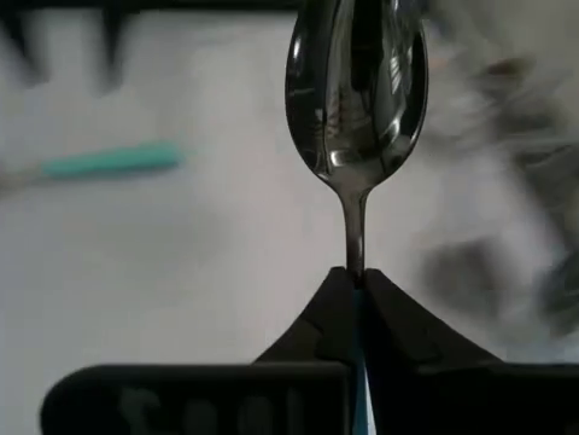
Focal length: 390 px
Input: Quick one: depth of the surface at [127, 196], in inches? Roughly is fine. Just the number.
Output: 13
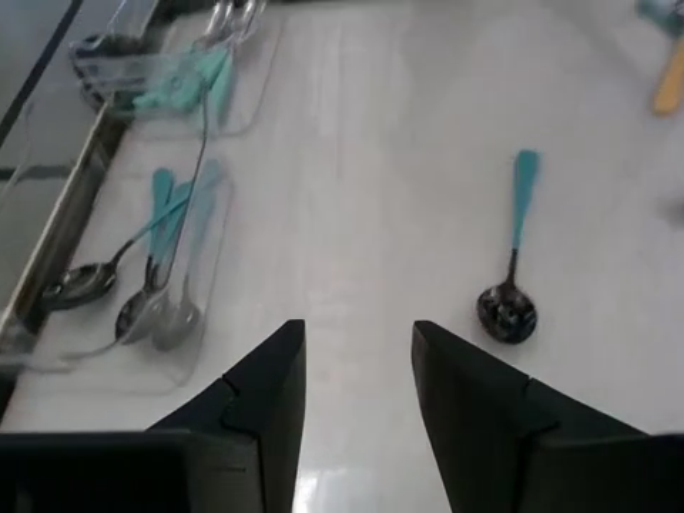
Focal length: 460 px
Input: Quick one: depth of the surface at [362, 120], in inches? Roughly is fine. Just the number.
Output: 19
